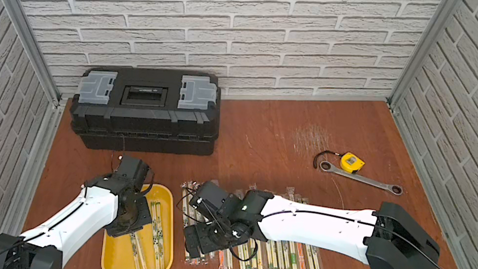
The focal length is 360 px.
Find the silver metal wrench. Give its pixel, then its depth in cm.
(328, 167), 105.3 cm
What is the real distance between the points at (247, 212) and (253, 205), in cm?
1.7
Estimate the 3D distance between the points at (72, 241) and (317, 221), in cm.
35.9
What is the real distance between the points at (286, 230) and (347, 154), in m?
0.589
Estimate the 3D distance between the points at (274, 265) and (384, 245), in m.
0.451
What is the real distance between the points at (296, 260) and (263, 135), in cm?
40.4
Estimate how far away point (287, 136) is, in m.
1.133
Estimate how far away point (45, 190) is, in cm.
100.4
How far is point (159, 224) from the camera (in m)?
0.934
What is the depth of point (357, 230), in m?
0.494
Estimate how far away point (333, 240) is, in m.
0.514
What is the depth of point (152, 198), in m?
0.964
